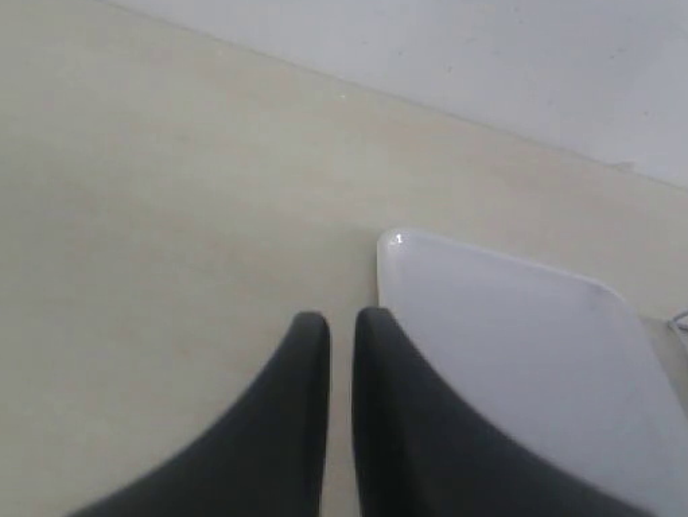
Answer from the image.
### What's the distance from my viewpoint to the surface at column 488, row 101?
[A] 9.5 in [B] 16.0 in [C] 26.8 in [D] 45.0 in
[C] 26.8 in

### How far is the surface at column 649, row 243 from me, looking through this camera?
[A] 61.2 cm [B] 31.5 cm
[A] 61.2 cm

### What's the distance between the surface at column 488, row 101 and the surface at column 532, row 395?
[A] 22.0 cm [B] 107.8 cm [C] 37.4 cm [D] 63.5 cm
[C] 37.4 cm

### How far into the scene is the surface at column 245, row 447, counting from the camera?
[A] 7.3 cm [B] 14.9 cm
[A] 7.3 cm

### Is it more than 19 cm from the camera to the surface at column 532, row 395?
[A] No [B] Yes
[B] Yes

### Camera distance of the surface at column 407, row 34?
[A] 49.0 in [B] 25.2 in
[B] 25.2 in

